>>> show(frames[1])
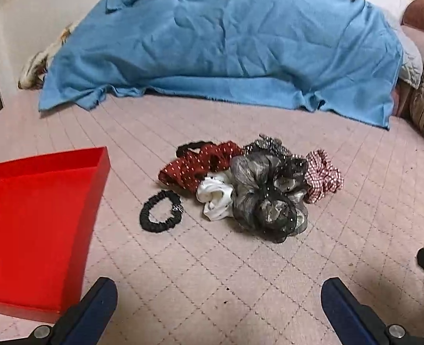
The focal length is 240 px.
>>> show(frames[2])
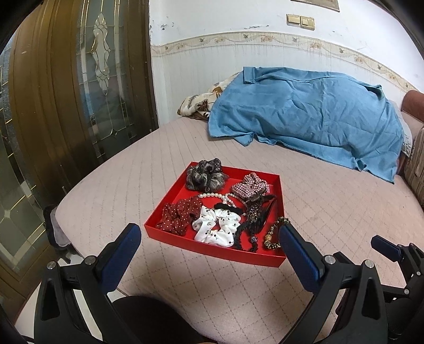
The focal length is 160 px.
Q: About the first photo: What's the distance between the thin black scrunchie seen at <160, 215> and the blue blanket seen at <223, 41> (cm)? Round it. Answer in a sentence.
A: My estimate is 43 cm.
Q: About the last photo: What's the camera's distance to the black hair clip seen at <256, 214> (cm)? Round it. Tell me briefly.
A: About 28 cm.
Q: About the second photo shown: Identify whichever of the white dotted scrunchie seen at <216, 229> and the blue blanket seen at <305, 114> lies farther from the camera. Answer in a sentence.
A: The more distant is the blue blanket.
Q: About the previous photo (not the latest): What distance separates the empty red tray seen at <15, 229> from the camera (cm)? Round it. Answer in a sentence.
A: I'd say 23 cm.
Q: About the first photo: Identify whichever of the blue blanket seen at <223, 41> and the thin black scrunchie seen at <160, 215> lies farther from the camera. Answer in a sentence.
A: The blue blanket is the more distant one.
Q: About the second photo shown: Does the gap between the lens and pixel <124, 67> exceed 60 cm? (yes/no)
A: yes
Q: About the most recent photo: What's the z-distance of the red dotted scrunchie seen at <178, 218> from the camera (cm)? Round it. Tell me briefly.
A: About 27 cm.
